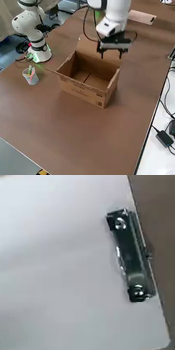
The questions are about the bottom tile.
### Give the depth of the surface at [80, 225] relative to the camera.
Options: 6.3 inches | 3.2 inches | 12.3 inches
12.3 inches

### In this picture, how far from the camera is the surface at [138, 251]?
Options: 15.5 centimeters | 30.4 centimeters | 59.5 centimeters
30.4 centimeters

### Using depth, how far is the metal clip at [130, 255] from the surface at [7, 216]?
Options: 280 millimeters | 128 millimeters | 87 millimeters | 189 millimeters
128 millimeters

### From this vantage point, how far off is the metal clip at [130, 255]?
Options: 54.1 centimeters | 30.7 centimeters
30.7 centimeters

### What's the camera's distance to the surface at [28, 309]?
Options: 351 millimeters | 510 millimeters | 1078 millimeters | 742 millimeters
351 millimeters

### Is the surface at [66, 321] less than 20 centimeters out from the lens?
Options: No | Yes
No

